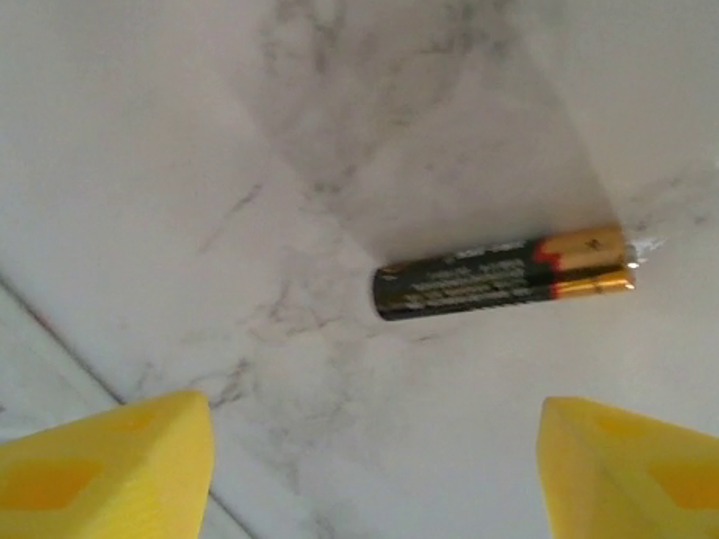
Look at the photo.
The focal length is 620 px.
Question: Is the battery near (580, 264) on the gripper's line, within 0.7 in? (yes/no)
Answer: No

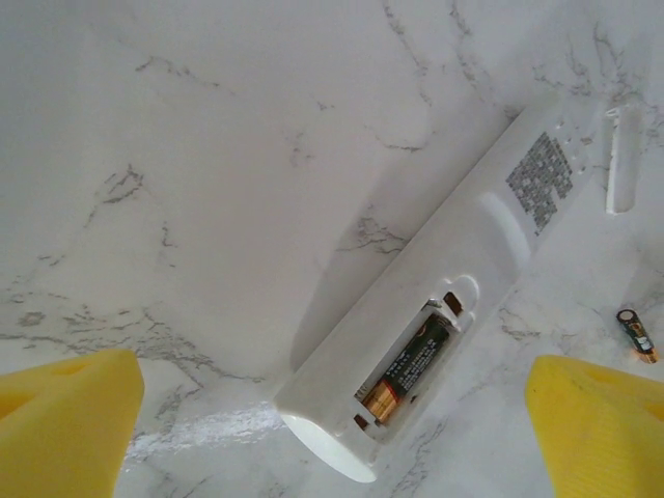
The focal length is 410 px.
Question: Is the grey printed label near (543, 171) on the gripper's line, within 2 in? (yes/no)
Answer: No

